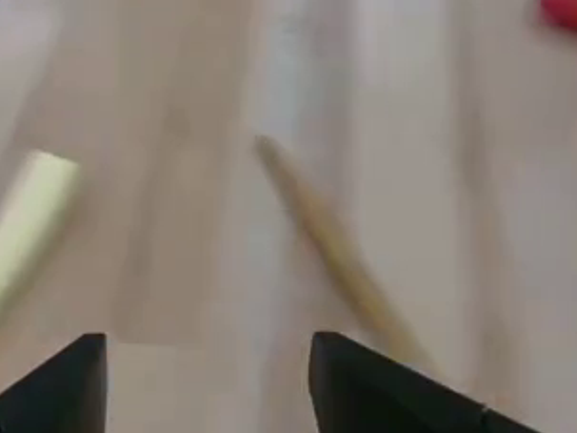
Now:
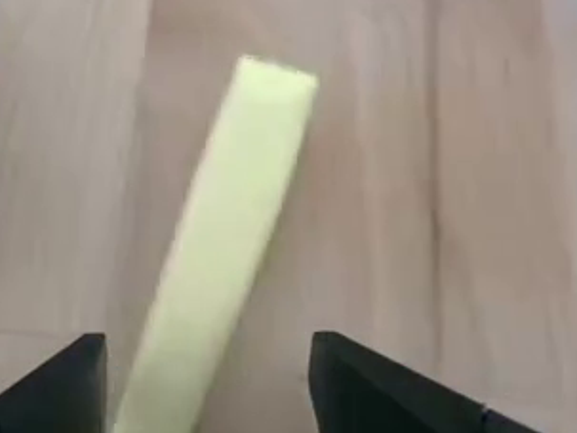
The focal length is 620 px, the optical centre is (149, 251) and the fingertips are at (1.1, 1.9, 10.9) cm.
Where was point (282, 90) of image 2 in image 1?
[54, 170]
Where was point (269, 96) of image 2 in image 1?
[46, 173]
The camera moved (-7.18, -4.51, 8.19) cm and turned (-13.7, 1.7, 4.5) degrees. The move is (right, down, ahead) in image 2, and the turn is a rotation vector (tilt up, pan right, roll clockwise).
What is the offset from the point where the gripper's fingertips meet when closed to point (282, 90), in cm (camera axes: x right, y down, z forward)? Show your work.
Same point in image 1: (54, 170)
Lens distortion: small
Without the rotation = (54, 170) rotated by (13.7, -1.7, -4.5) degrees = (16, 20)
Shift in x = 16 - 282 = -266 px
Pixels from centre = 16 - 149 = -133 px
Depth = (focal length · move right - pixels from centre · move ahead) / shift = (620 · (-7.18) - (-133) · 8.19) / (-266) = (-4451.6 - (-1089.27)) / (-266) = -3362.33 / (-266) = 12.6 cm
Right of the camera = (x - centre x) · depth / focal length = (282 - 149) · 12.6 / 620 = 2.7 cm
Down from the camera = (y - centre y) · depth / focal length = (90 - 251) · 12.6 / 620 = -3.3 cm
From the fingertips = (right, down, depth) - fingertips = (2.7, -3.3, 12.6) - (1.1, 1.9, 10.9) = (1.6, -5.2, 1.7) cm
Would closing now pinch that exact spot? no
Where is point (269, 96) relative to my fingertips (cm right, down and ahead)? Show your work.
Same point in image 1: (46, 173)
Lens distortion: small
Without the rotation = (46, 173) rotated by (13.7, -1.7, -4.5) degrees = (8, 24)
Shift in x = 8 - 269 = -261 px
Pixels from centre = 8 - 149 = -141 px
Depth = (focal length · move right - pixels from centre · move ahead) / shift = (620 · (-7.18) - (-141) · 8.19) / (-261) = (-4451.6 - (-1154.79)) / (-261) = -3296.81 / (-261) = 12.6 cm
Right of the camera = (x - centre x) · depth / focal length = (269 - 149) · 12.6 / 620 = 2.4 cm
Down from the camera = (y - centre y) · depth / focal length = (96 - 251) · 12.6 / 620 = -3.1 cm
From the fingertips = (right, down, depth) - fingertips = (2.4, -3.1, 12.6) - (1.1, 1.9, 10.9) = (1.3, -5.0, 1.7) cm
Would closing now pinch that exact spot? no
